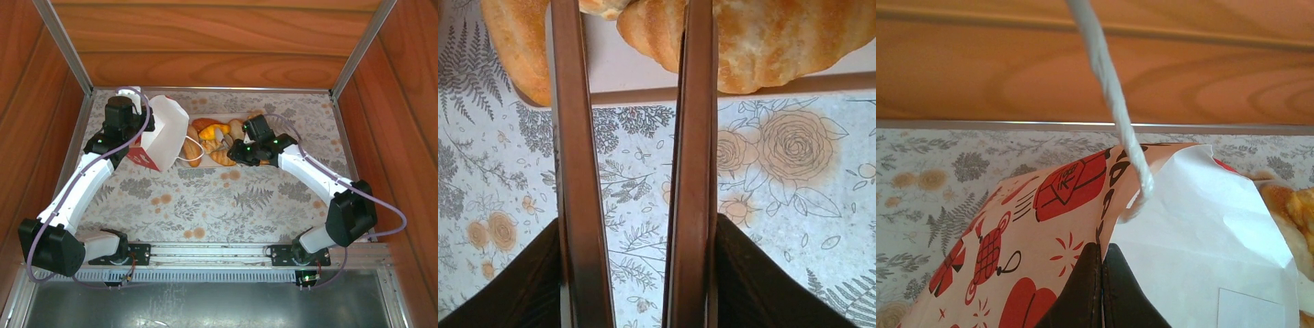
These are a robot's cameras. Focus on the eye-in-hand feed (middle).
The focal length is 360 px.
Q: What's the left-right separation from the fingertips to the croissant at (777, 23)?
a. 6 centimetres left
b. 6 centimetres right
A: b
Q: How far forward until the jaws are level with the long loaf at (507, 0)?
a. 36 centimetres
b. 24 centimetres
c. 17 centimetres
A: c
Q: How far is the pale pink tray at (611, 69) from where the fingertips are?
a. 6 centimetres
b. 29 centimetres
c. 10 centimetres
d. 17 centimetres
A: d
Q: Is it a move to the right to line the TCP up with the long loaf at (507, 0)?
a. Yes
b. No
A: b
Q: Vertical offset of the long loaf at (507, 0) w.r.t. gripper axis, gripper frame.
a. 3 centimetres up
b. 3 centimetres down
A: a
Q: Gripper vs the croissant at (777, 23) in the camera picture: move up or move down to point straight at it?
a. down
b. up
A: b
